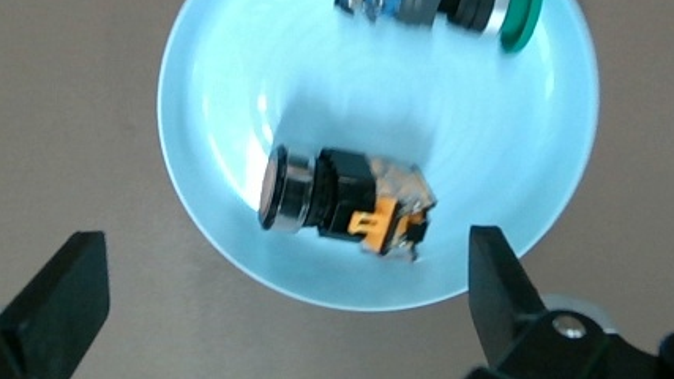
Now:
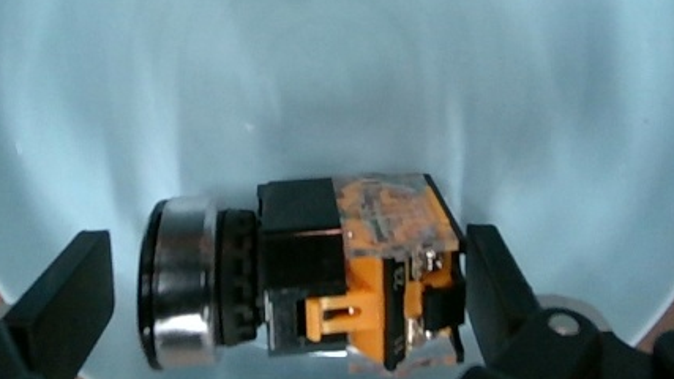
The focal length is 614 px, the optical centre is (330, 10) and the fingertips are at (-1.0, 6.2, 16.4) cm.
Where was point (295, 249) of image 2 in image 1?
[353, 186]
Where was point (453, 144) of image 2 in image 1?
[432, 152]
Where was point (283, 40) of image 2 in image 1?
[360, 74]
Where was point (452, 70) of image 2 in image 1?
[444, 114]
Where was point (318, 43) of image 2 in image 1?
[378, 81]
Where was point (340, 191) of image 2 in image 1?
[371, 161]
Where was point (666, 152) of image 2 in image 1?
[537, 184]
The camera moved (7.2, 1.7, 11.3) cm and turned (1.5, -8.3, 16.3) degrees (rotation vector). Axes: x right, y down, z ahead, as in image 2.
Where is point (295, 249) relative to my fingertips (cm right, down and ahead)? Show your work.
Match in image 1: (353, 186)
Lens distortion: small
Corrected for the turn = (353, 186) rotated by (-1.5, 8.3, -16.3) degrees = (495, 181)
Shift in x = 495 - 295 = 200 px
Pixels from centre = 495 - 330 = 165 px
Depth = (focal length × move right - pixels from centre × move ahead) / shift = (614 × 7.2 - 165 × 11.3) / 200 = (4420.8 - 1864.5) / 200 = 2556.3 / 200 = 12.8 cm
Right of the camera = (x - centre x) × depth / focal length = (295 - 330) × 12.8 / 614 = -0.7 cm
Down from the camera = (y - centre y) × depth / focal length = (249 - 10) × 12.8 / 614 = 5.0 cm
From the fingertips = (right, down, depth) - fingertips = (-0.7, 5.0, 12.8) - (-1.0, 6.2, 16.4) = (0.3, -1.2, -3.6) cm
Between the fingers? maybe
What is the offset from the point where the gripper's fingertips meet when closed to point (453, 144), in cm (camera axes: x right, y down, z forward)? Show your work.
Match in image 1: (432, 152)
Lens distortion: small
Corrected for the turn = (432, 152) rotated by (-1.5, 8.3, -16.3) degrees = (567, 126)
Shift in x = 567 - 453 = 114 px
Pixels from centre = 567 - 330 = 237 px
Depth = (focal length × move right - pixels from centre × move ahead) / shift = (614 × 7.2 - 237 × 11.3) / 114 = (4420.8 - 2678.1) / 114 = 1742.7 / 114 = 15.3 cm
Right of the camera = (x - centre x) × depth / focal length = (453 - 330) × 15.3 / 614 = 3.1 cm
Down from the camera = (y - centre y) × depth / focal length = (144 - 10) × 15.3 / 614 = 3.3 cm
From the fingertips = (right, down, depth) - fingertips = (3.1, 3.3, 15.3) - (-1.0, 6.2, 16.4) = (4.1, -2.9, -1.1) cm
Between the fingers? no
